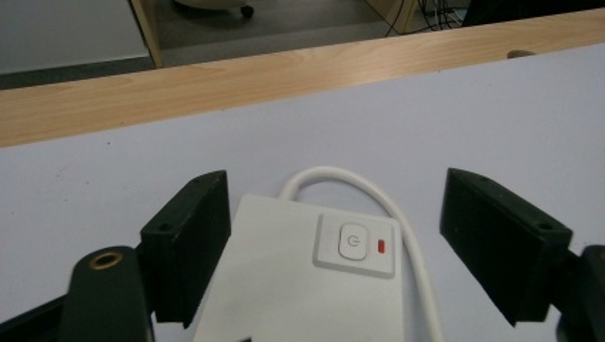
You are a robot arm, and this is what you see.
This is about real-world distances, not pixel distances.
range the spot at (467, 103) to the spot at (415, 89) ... 4.4 cm
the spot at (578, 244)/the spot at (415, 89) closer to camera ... The spot at (578, 244)
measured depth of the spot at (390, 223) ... 16.0 cm
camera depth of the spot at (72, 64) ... 114.3 cm
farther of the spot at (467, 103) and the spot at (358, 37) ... The spot at (358, 37)
